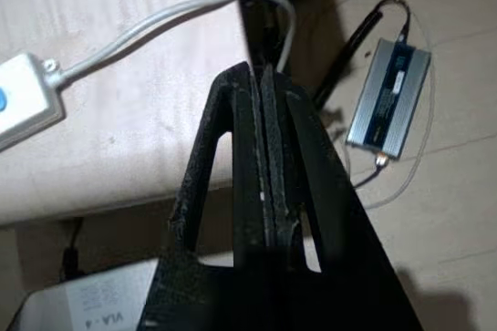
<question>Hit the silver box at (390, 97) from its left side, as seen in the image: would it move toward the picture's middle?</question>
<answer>No</answer>
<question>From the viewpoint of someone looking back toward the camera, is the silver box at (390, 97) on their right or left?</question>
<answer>Left</answer>
